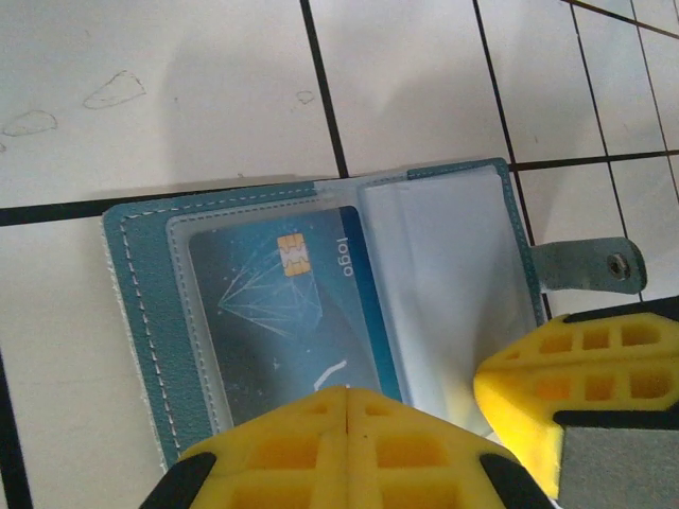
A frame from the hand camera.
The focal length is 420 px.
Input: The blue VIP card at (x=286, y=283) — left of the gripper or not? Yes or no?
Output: Yes
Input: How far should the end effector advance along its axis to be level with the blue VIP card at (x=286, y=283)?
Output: 0.030 m
